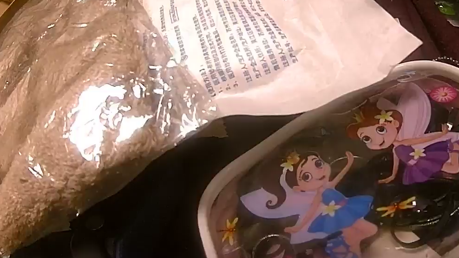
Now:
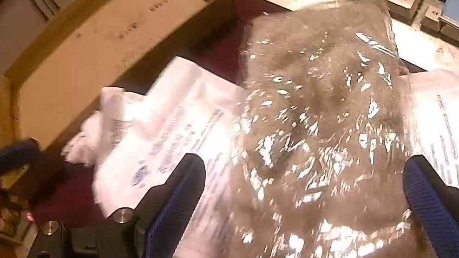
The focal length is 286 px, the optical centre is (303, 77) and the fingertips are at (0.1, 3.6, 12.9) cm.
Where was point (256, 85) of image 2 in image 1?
[6, 45]
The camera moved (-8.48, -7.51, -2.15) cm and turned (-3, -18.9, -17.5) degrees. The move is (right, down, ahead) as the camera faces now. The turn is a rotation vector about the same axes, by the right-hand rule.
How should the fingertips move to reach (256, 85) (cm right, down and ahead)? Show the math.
Match in image 1: (6, 45)
Lens distortion: too large to triangulate
Estimated depth ≈ 15.8 cm
Right of the camera = (x − centre x) × depth ÷ focal length = (256 − 303) × 15.8 ÷ 286 = -2.6 cm
Down from the camera = (y − centre y) × depth ÷ focal length = (85 − 77) × 15.8 ÷ 286 = 0.4 cm
Offset = (right, down, depth) − fingertips = (-2.6, 0.4, 15.8) − (0.1, 3.6, 12.9) = (-2.7, -3.2, 2.9) cm
Would closing now pinch that exact spot? no
